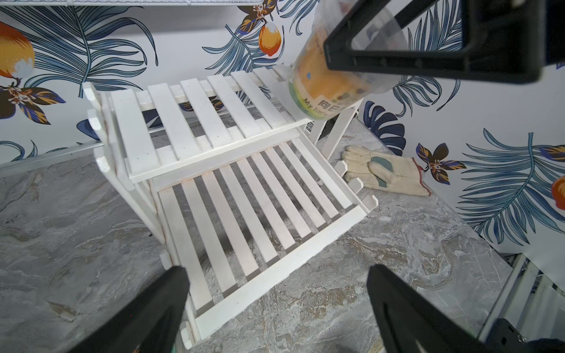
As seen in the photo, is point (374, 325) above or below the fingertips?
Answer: below
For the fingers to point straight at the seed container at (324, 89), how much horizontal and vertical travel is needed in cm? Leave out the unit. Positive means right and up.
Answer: (+3.8, +6.7)
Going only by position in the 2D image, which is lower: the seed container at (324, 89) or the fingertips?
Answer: the fingertips
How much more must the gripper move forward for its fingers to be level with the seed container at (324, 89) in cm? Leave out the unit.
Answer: 10.9
